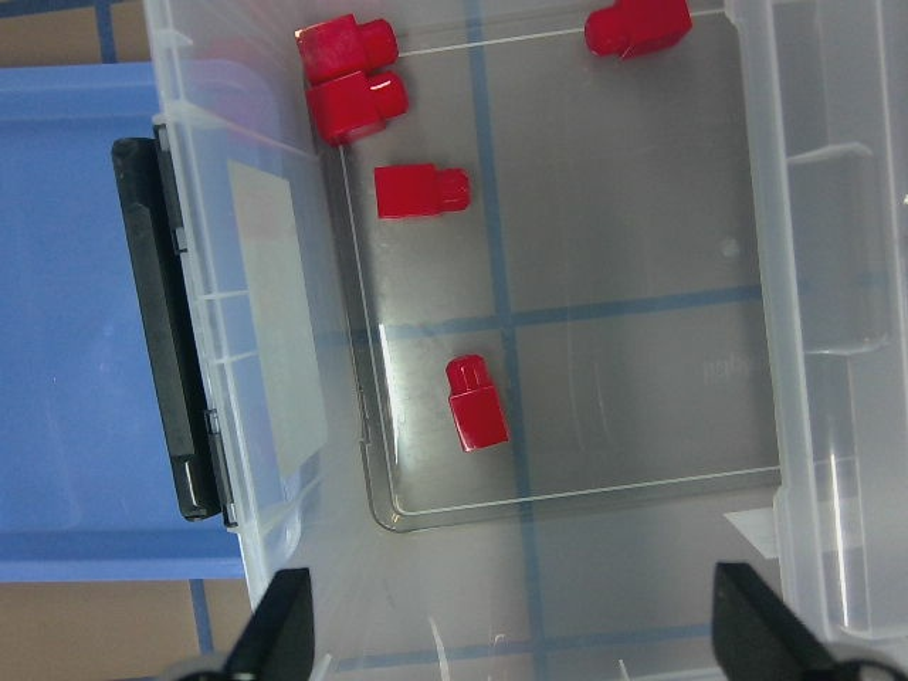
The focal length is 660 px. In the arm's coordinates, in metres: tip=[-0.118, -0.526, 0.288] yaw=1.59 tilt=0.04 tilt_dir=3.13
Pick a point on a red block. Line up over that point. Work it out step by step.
Red block: pixel (629, 29)
Where the gripper would land: (480, 405)
Offset right in the picture: about 0.093 m
Offset up in the picture: about 0.225 m
Picture right, in the arm's axes = (cos(yaw), sin(yaw)) = (cos(1.59), sin(1.59)) = (-0.019, 1.000)
Picture up, in the arm's axes = (-sin(yaw), cos(yaw)) = (-1.000, -0.019)
Move = offset right * picture right + offset up * picture up = 0.093 * (-0.019, 1.000) + 0.225 * (-1.000, -0.019) = (-0.227, 0.089) m
Target = tip + move = (-0.118, -0.526) + (-0.227, 0.089) = (-0.345, -0.437) m
Distance to move = sqrt((-0.227)^2 + 0.089^2) = 0.244 m
Lined up before moving (within 0.02 m)? 0.244 >= 0.02, so no
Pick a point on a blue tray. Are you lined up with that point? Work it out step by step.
Blue tray: pixel (90, 511)
Where the gripper would land: (480, 405)
Offset right in the picture: about -0.275 m
Offset up in the picture: about -0.078 m
Picture right, in the arm's axes = (cos(yaw), sin(yaw)) = (cos(1.59), sin(1.59)) = (-0.019, 1.000)
Picture up, in the arm's axes = (-sin(yaw), cos(yaw)) = (-1.000, -0.019)
Move = offset right * picture right + offset up * picture up = -0.275 * (-0.019, 1.000) + (-0.078) * (-1.000, -0.019) = (0.083, -0.274) m
Target = tip + move = (-0.118, -0.526) + (0.083, -0.274) = (-0.035, -0.800) m
Distance to move = sqrt(0.083^2 + (-0.274)^2) = 0.286 m
Lined up (within 0.02 m)? 0.286 >= 0.02, so no
